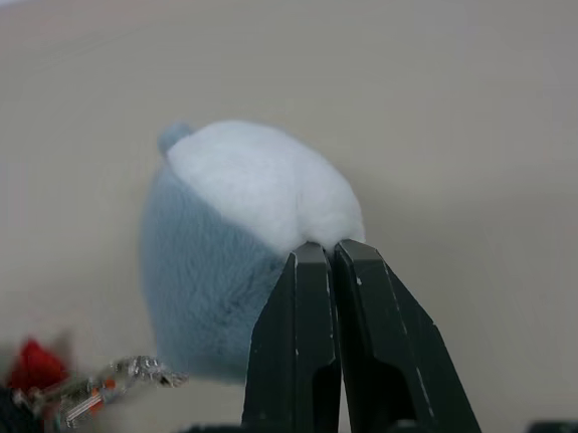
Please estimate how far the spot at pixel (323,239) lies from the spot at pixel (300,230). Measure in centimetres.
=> 0.6 cm
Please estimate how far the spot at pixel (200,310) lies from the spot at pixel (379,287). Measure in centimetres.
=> 5.2 cm
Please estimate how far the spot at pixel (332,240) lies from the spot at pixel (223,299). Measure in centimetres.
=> 3.2 cm
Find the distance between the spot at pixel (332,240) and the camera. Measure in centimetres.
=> 9.7 cm
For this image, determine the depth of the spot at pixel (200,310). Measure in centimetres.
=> 10.5 cm
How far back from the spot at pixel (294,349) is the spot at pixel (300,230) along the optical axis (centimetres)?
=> 3.6 cm
